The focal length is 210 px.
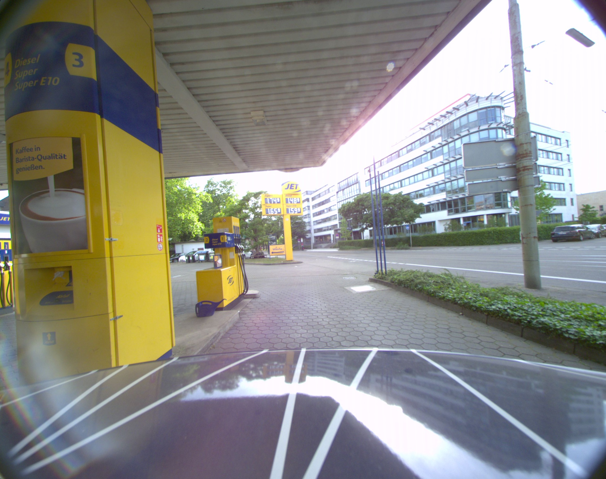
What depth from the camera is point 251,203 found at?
91.8 feet

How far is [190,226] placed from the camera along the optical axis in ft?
116

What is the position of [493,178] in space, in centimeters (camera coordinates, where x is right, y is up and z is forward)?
(554, 184, 623)

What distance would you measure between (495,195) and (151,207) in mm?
8430

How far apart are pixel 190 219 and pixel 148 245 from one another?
4000 cm

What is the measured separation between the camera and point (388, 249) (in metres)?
31.7

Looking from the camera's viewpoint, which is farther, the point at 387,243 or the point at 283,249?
the point at 387,243

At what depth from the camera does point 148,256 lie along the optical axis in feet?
8.21

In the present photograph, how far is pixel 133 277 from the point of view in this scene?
2.27 metres

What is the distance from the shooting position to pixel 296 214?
21192 mm

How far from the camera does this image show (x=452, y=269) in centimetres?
1131

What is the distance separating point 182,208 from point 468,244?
135 feet

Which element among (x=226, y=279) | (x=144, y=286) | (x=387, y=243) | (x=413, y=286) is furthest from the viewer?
(x=387, y=243)

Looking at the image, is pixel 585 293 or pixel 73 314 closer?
pixel 73 314

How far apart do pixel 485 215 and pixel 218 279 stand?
1544 inches

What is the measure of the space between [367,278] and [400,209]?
30696 mm

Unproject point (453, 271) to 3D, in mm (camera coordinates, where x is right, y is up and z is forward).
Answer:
(7469, -1491, 10621)

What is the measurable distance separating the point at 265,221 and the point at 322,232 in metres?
48.4

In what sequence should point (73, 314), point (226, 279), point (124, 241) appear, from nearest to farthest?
point (73, 314)
point (124, 241)
point (226, 279)

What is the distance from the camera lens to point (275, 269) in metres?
16.8

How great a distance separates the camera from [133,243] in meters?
2.29

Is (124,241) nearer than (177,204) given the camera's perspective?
Yes

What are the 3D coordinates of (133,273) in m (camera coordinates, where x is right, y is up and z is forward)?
(-1.82, -0.33, 2.26)
